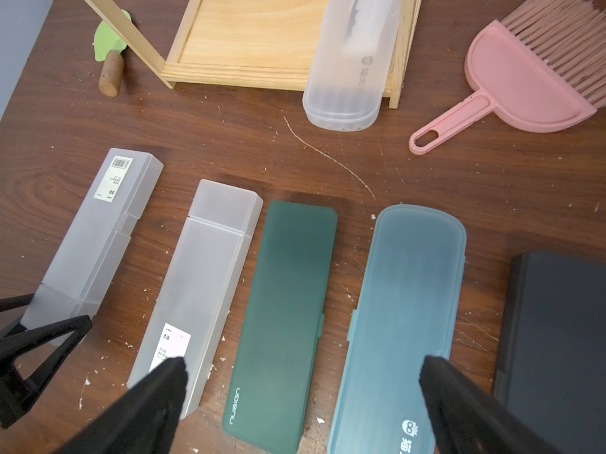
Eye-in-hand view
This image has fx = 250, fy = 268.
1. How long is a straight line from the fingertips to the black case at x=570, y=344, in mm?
214mm away.
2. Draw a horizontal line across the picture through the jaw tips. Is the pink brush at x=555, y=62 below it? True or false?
False.
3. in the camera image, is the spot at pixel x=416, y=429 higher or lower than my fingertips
The spot at pixel x=416, y=429 is lower in the camera image.
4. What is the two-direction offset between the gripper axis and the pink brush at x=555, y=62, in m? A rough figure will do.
In the gripper frame, pointing the fingers straight at the pink brush at x=555, y=62 calls for a shift of 0.25m to the right and 0.11m up.
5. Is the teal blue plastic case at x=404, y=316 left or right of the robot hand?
right
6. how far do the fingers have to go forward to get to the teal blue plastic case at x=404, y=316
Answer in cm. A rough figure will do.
Around 10cm to go.
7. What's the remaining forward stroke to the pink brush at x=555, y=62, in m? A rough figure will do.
0.22m from the fingertips.
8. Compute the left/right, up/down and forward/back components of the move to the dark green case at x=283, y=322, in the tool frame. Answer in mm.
The TCP reaches the dark green case at x=283, y=322 after a tool-frame translation of 8mm to the left, 87mm down and 109mm forward.
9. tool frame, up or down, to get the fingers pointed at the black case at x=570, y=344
In the gripper frame, pointing straight at the black case at x=570, y=344 requires the gripper to move down.
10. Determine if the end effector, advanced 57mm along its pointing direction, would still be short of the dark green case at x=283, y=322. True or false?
True
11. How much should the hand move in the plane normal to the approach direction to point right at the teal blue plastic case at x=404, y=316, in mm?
Move the gripper 94mm to the right and 70mm down.
